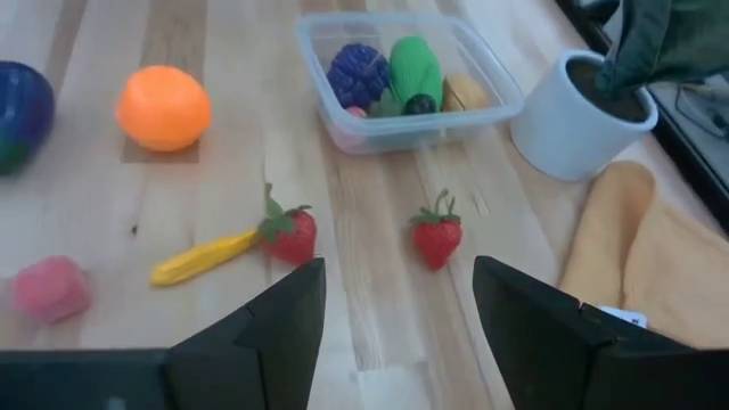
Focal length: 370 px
1. Is the yellow pepper to the right of the cloth seen at (649, 257) or to the left of it, in the image?
Left.
2. To withdraw sideways from the strawberry seen at (287, 229), should the gripper move to the left or to the right?
Right.
